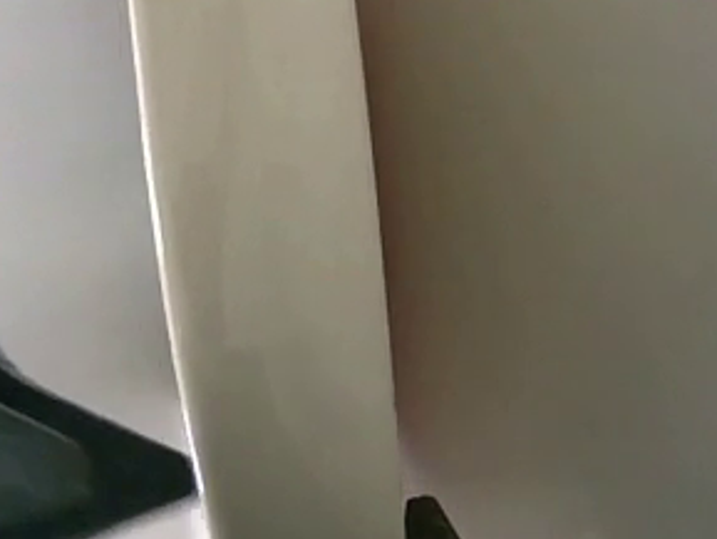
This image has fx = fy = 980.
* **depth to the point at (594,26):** 132 millimetres
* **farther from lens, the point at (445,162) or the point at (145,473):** the point at (145,473)
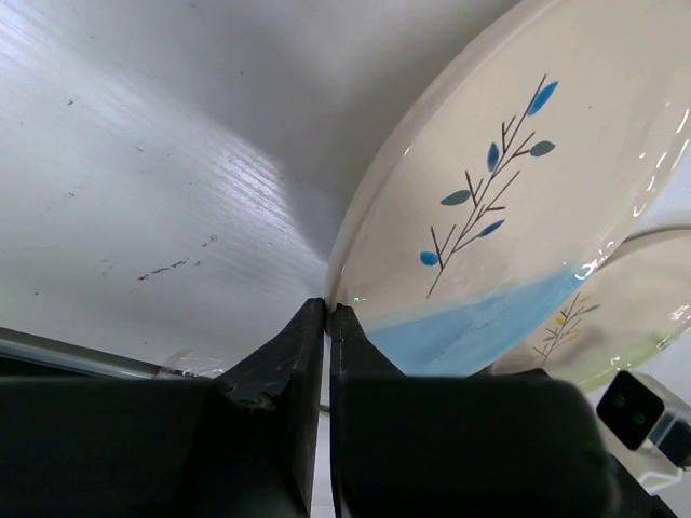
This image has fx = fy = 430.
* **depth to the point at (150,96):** 136 millimetres
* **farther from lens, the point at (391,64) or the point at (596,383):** the point at (596,383)
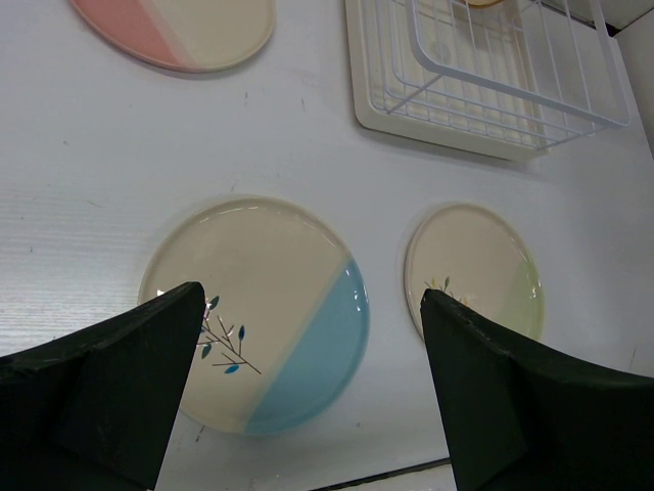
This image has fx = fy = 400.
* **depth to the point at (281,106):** 424 millimetres
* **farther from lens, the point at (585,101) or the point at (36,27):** the point at (585,101)
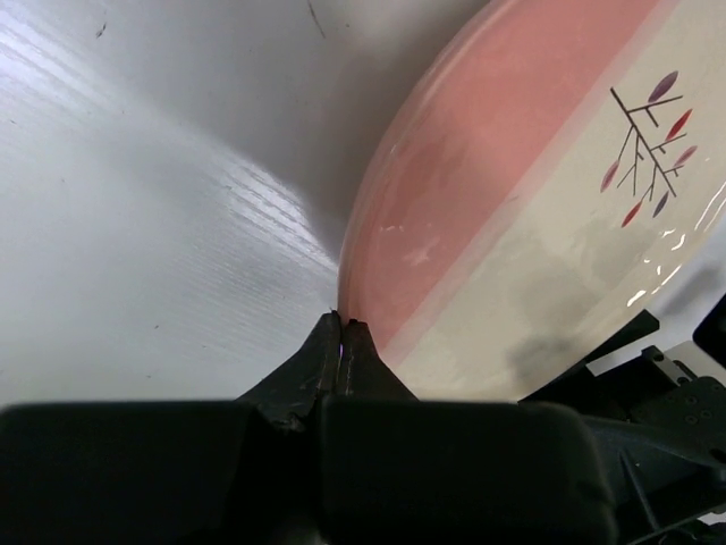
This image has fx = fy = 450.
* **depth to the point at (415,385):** 212 millimetres
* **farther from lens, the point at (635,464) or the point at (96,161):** the point at (635,464)
